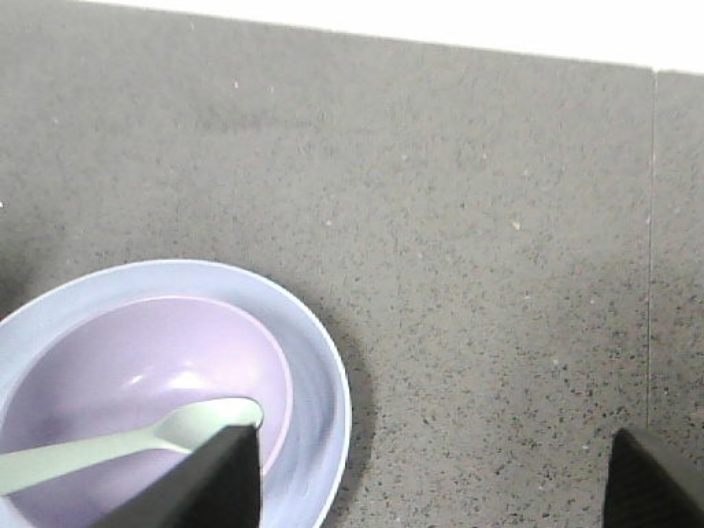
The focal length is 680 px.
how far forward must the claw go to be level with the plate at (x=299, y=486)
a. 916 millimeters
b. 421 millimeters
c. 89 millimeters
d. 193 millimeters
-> d.
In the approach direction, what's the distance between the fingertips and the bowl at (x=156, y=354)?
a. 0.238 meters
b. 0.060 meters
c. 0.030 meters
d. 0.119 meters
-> a.
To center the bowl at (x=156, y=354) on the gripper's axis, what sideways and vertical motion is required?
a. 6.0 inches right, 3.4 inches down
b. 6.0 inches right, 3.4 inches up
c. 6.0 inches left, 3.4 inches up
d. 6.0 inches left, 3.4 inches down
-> d.
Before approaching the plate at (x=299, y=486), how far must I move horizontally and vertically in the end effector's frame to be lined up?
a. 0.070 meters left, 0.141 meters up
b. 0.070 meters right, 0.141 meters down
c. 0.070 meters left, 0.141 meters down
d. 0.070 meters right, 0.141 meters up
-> c.
